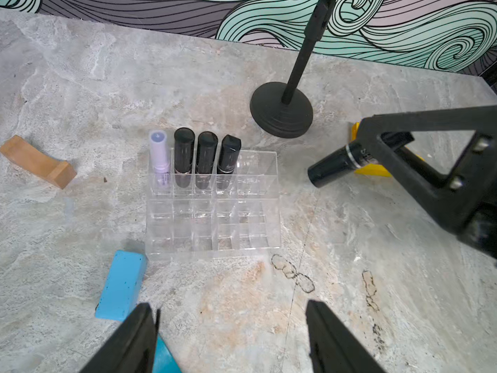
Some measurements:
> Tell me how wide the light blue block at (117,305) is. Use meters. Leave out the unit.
0.032
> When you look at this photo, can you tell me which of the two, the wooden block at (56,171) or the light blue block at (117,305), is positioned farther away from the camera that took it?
wooden block
